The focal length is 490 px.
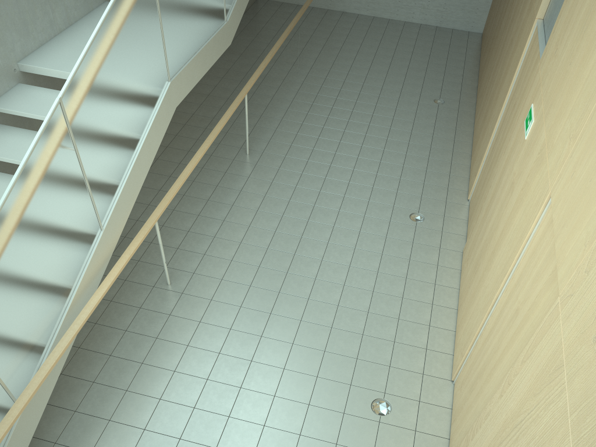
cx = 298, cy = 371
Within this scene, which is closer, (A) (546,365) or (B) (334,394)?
(A) (546,365)

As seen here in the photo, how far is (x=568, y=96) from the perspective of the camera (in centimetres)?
316

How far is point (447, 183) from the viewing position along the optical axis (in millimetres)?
6679

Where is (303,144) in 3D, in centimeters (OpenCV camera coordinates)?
(8, -325, 708)

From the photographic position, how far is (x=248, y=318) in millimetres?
5040

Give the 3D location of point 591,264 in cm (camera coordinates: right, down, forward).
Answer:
(131, -48, 221)

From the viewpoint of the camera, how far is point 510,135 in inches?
184

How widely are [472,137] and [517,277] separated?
506 cm

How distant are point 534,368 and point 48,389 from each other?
3.36m

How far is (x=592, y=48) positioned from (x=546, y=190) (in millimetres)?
806

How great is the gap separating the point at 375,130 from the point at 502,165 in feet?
10.6

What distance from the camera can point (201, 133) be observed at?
711 centimetres

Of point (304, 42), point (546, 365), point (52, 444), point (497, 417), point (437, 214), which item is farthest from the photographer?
point (304, 42)

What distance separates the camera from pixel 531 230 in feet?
10.8

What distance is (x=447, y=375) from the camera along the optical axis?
4740mm

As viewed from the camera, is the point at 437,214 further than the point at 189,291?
Yes

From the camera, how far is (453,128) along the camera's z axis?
758 cm

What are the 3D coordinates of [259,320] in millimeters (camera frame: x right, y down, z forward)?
(-388, -514, 5029)

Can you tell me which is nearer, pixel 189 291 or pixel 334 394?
pixel 334 394

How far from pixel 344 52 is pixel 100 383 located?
7.95 meters

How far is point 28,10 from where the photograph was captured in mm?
4697

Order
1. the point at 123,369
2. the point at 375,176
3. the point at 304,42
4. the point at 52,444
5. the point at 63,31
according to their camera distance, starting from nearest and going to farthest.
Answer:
the point at 52,444, the point at 123,369, the point at 63,31, the point at 375,176, the point at 304,42

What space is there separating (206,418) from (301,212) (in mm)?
3102
